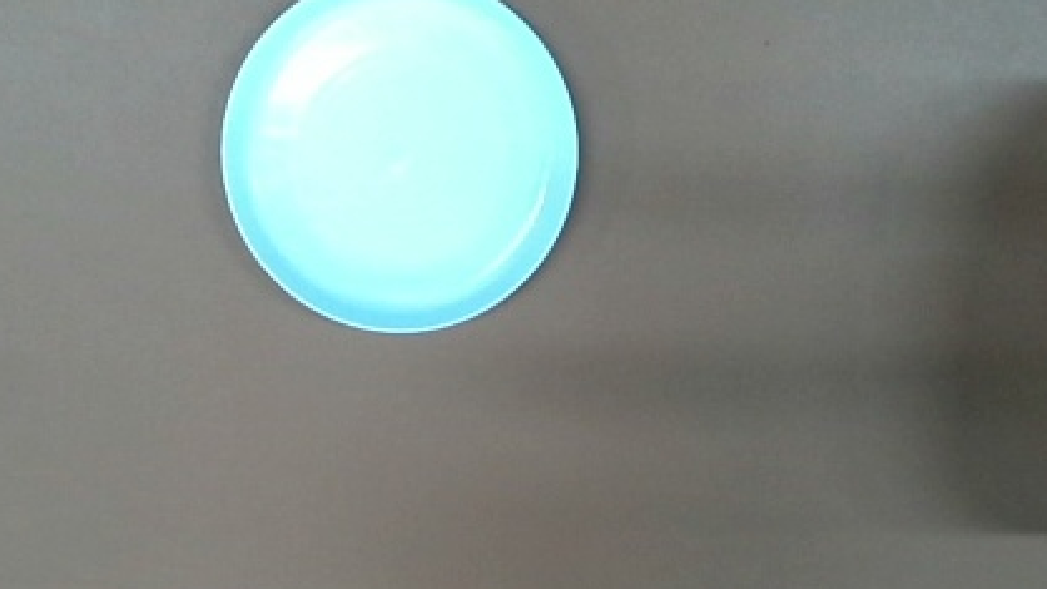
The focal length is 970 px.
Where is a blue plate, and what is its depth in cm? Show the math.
Pixel: (402, 151)
Endpoints: (221, 152), (579, 152)
Span in the image = 579 - 221 = 358 px
True span ~ 18.7 cm
Depth = focal length * true span / span in the image = 970 * 18.7 / 358 = 50.7 cm
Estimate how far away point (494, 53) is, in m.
0.497
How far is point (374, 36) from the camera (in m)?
0.499
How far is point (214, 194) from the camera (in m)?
0.529
